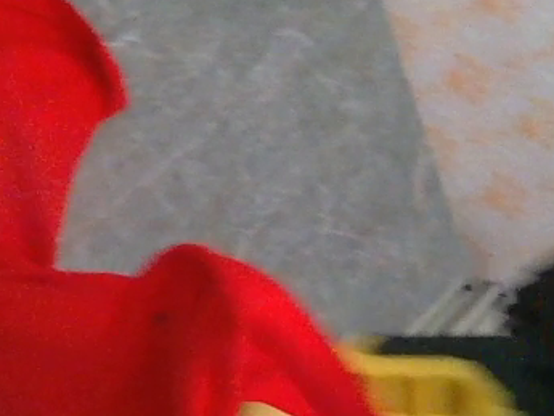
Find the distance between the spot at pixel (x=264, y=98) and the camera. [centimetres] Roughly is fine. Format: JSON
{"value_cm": 53}
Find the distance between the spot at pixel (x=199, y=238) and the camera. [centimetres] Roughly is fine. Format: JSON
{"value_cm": 46}
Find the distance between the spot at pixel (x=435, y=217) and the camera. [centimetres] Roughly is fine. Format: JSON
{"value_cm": 71}
